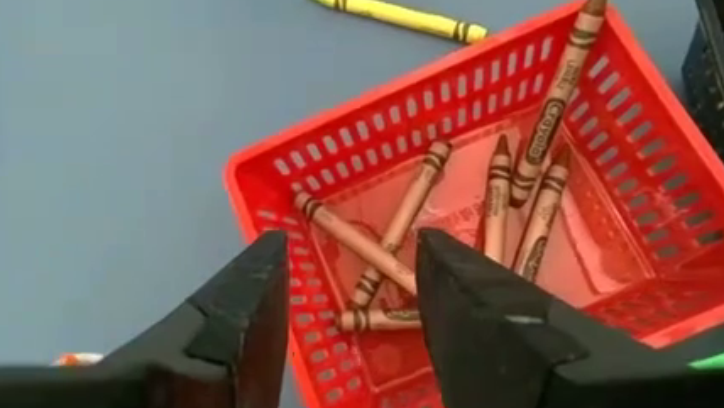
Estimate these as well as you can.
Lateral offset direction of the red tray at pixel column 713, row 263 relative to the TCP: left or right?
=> Right
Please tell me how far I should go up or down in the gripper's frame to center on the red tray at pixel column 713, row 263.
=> Down: 3.8 cm
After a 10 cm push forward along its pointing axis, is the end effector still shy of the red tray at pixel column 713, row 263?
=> No
